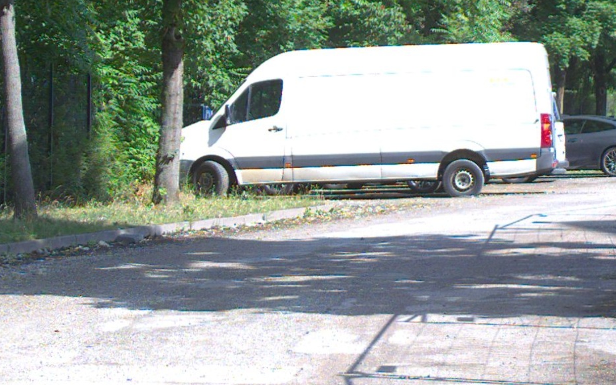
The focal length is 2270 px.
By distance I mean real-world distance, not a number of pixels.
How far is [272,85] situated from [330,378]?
88.1ft

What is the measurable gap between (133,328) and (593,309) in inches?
128

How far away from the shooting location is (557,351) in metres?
13.9

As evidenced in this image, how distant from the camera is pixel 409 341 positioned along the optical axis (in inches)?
576

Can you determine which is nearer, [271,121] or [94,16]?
[94,16]

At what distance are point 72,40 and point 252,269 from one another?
54.2 feet

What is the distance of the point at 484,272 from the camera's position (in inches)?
768

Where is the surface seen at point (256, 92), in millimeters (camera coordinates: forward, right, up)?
(39714, -897, 1729)

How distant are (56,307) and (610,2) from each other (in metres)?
48.2

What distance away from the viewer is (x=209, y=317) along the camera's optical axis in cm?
1599

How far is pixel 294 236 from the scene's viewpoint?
24702 millimetres

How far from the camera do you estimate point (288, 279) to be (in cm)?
1895

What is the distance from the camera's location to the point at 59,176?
3204cm

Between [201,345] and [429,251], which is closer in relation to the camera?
[201,345]

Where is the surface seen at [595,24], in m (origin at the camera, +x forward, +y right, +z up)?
(62.74, 7.90, 4.58)

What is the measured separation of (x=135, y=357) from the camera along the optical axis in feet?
45.7

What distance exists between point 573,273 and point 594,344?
500 centimetres

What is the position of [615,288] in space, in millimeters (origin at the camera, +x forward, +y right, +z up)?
(17665, 2379, -738)

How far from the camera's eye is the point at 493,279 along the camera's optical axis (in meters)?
18.6

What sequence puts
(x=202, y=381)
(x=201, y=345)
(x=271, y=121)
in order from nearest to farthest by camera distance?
(x=202, y=381) < (x=201, y=345) < (x=271, y=121)

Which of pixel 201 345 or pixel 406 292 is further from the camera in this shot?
pixel 406 292

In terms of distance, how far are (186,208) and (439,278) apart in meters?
9.80

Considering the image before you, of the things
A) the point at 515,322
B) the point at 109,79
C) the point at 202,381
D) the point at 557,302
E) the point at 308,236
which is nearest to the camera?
the point at 202,381
